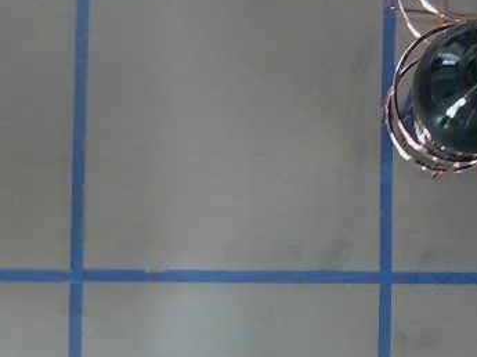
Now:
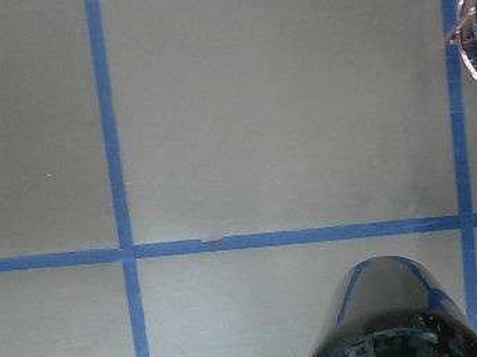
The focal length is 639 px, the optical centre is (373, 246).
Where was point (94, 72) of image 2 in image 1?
[72, 113]
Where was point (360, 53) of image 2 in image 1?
[307, 123]
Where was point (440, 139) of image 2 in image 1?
[369, 203]
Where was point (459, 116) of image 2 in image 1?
[388, 186]
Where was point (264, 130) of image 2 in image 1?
[216, 179]
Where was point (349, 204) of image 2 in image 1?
[283, 251]
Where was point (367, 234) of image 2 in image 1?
[296, 280]
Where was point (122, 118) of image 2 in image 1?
[90, 154]
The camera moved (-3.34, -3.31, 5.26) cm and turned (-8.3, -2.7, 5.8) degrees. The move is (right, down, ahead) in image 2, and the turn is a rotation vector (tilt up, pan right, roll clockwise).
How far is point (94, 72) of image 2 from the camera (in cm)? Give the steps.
Match in image 1: (72, 113)
Lens distortion: small
Corrected for the turn = (72, 113) rotated by (8.3, 2.7, -5.8) degrees = (81, 48)
Shift in y = 48 - 72 = -24 px
Pixels from centre = 48 - 246 = -198 px
Depth = (focal length * move down - pixels from centre * move ahead) / shift = (639 * (-3.31) - (-198) * 5.26) / (-24) = (-2115.09 - (-1041.48)) / (-24) = -1073.61 / (-24) = 44.7 cm
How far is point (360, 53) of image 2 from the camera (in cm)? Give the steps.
Match in image 1: (307, 123)
Lens distortion: small
Corrected for the turn = (307, 123) rotated by (8.3, 2.7, -5.8) degrees = (318, 31)
Shift in x = 318 - 360 = -42 px
Pixels from centre = 318 - 373 = -55 px
Depth = (focal length * move right - pixels from centre * move ahead) / shift = (639 * (-3.34) - (-55) * 5.26) / (-42) = (-2134.26 - (-289.3)) / (-42) = -1844.96 / (-42) = 43.9 cm
